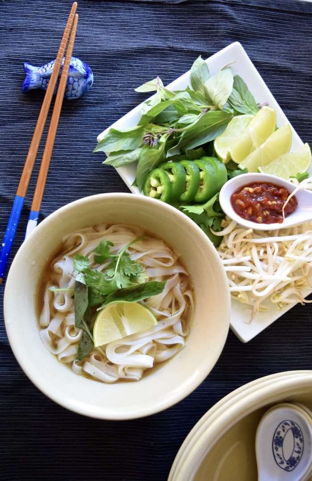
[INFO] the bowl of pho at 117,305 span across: 16.6 cm
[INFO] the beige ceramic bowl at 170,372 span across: 15.8 cm
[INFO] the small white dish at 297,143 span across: 16.2 cm
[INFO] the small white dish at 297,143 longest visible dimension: 23.5 cm
